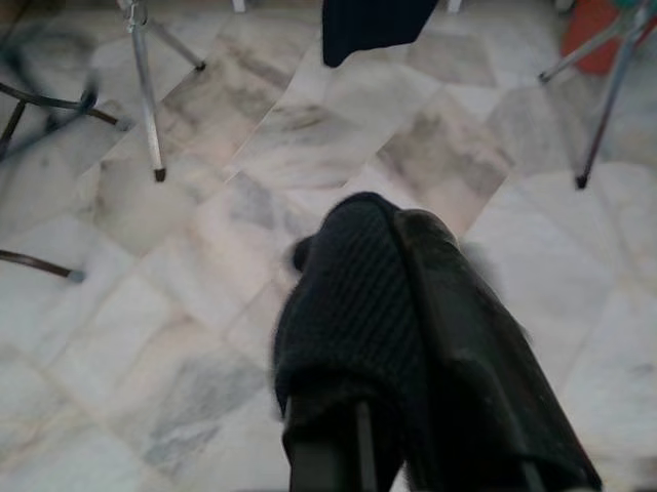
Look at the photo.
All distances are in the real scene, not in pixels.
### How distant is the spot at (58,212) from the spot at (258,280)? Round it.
51 centimeters

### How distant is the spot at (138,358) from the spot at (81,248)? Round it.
30 centimeters

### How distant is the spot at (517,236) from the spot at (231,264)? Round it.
65 centimeters

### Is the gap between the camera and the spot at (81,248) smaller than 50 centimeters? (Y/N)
N

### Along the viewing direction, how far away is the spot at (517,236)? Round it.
96 centimeters

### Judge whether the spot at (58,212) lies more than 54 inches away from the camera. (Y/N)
N

